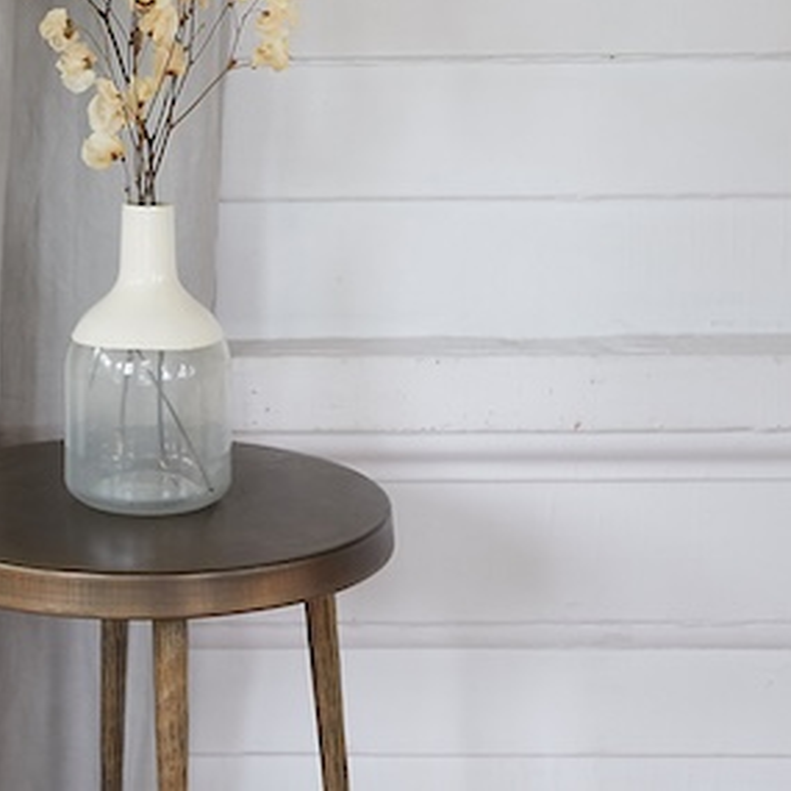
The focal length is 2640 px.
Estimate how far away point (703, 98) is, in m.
2.042
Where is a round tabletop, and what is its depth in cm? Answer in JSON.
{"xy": [140, 553], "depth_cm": 165.0}
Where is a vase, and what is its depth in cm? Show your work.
Pixel: (148, 384)
Endpoints: (148, 206), (148, 514)
Size in the image = 514 - 206 = 308 px
True size ~ 20.3 cm
Distance = focal length * true size / size in the image = 2640 * 20.3 / 308 = 174.0 cm
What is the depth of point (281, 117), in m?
2.038
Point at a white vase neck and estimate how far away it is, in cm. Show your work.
Pixel: (148, 292)
Endpoints: (148, 203), (148, 348)
Size in the image = 348 - 203 = 145 px
True size ~ 9.6 cm
Distance = focal length * true size / size in the image = 2640 * 9.6 / 145 = 174.8 cm
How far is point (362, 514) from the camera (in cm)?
173.7
